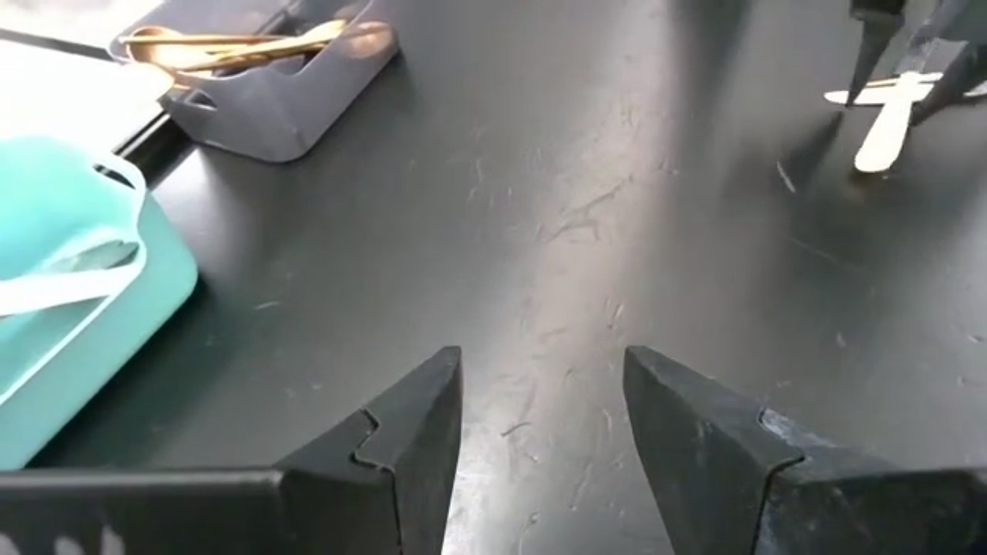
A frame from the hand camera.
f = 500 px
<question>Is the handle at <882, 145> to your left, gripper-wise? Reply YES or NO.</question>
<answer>NO</answer>
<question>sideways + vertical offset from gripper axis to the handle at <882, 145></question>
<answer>right by 0.249 meters, up by 0.028 meters</answer>
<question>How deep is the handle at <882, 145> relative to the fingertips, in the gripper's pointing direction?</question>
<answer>about 0.251 meters</answer>
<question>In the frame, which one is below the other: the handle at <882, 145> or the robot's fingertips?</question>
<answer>the robot's fingertips</answer>
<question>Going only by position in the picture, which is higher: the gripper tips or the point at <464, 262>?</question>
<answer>the point at <464, 262></answer>
